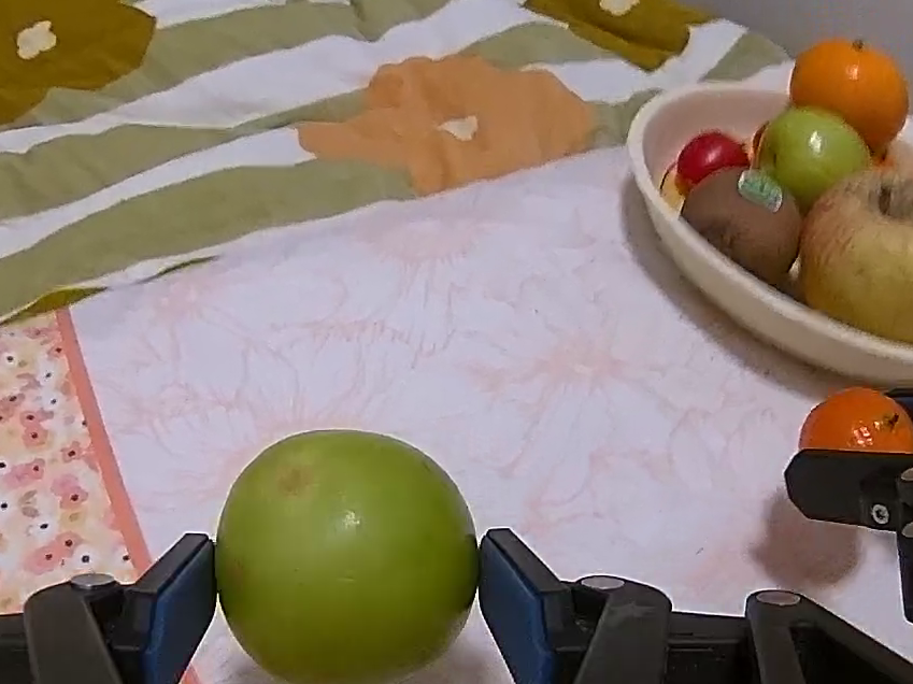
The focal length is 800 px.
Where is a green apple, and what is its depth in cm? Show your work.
Position in the image: (342, 541)
Edge pixels: (216, 561), (478, 561)
Size in pixels = 478 − 216 = 262 px
True size ≈ 4.7 cm
Depth = focal length × true size / size in pixels = 800 × 4.7 / 262 = 14.4 cm
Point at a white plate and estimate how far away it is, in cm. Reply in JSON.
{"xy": [737, 109], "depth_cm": 35.6}
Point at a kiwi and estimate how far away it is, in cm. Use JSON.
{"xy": [737, 205], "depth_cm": 26.8}
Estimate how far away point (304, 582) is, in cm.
13.1
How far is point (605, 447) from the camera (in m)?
0.246
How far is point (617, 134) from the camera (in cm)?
71.9
